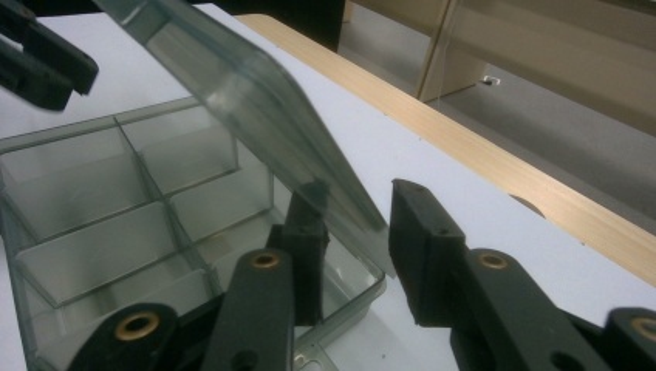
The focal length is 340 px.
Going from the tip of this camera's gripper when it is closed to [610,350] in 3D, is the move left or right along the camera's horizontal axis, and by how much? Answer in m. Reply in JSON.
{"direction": "right", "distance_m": 0.040}

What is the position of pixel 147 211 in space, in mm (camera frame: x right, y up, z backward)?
(-89, -13, -166)

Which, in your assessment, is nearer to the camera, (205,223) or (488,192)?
(205,223)

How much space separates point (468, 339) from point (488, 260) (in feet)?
0.053

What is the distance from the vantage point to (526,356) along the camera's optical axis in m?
0.046

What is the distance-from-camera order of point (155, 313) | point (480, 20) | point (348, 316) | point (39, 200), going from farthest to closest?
point (480, 20), point (39, 200), point (348, 316), point (155, 313)

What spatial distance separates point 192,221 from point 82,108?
194 mm

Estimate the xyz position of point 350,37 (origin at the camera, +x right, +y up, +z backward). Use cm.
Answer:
(16.8, 108.0, -245.5)

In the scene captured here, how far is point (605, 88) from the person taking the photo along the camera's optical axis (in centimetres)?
120.2

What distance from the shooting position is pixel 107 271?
0.564 feet

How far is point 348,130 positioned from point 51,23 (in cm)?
39.8

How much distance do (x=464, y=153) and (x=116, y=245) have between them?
31.5 cm

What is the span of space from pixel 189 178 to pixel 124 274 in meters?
0.074

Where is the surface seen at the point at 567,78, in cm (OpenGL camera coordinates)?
(91.6, 41.1, -127.6)

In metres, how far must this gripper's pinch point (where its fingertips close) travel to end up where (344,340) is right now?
0.095

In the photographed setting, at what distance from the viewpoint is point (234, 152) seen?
0.790ft

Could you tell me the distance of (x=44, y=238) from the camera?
0.628ft

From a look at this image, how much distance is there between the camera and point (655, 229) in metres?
1.296

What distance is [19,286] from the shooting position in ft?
0.439

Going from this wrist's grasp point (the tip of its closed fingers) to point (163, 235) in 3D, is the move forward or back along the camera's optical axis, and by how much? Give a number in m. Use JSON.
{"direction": "forward", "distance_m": 0.070}

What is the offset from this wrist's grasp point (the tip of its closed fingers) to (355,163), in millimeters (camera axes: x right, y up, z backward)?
(14, 25, -169)

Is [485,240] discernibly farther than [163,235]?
Yes

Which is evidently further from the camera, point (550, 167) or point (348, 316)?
point (550, 167)

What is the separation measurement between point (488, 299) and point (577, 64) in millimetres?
1549

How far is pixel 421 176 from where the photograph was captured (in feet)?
0.917

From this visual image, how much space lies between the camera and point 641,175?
5.131 feet

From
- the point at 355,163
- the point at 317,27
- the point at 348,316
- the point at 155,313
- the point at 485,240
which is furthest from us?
the point at 317,27
